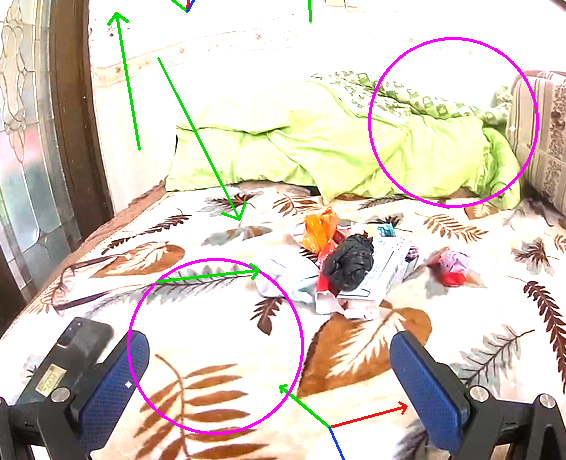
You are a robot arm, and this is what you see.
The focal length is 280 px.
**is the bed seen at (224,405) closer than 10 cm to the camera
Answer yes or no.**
no

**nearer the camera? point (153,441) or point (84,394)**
point (84,394)

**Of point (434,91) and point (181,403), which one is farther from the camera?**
point (434,91)

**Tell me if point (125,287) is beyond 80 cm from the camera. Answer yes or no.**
no

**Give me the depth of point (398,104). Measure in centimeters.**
79.9

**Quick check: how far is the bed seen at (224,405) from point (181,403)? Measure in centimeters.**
3.8

